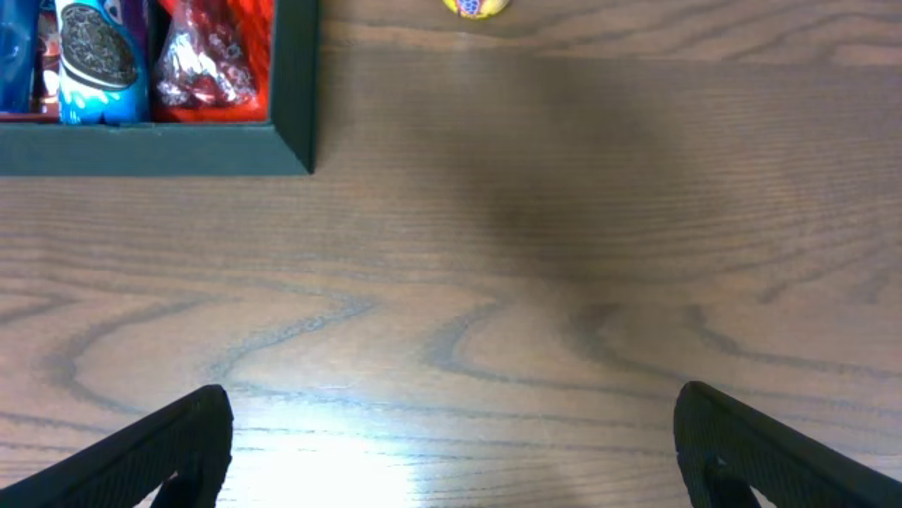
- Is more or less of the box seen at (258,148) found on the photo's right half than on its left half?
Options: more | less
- less
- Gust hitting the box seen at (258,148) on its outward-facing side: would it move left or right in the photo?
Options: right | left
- right
